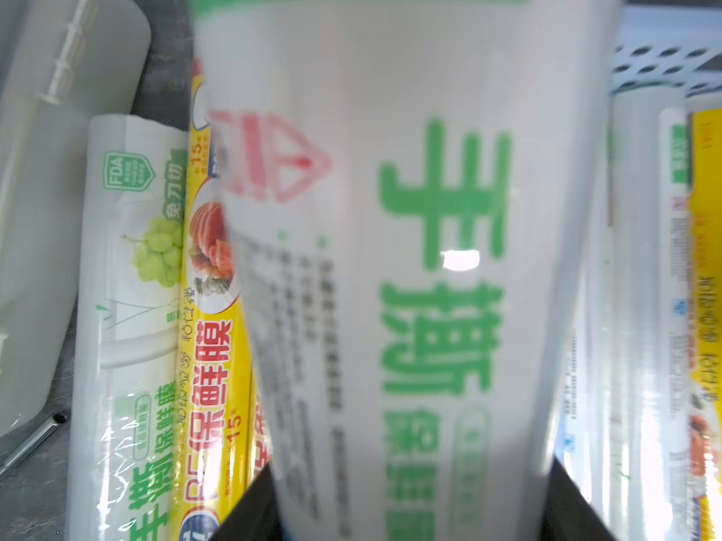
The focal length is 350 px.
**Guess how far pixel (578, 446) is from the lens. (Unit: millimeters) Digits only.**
184

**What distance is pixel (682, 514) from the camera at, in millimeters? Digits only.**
181

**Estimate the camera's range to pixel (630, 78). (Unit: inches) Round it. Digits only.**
7

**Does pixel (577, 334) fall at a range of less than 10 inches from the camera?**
yes

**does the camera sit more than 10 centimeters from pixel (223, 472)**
yes

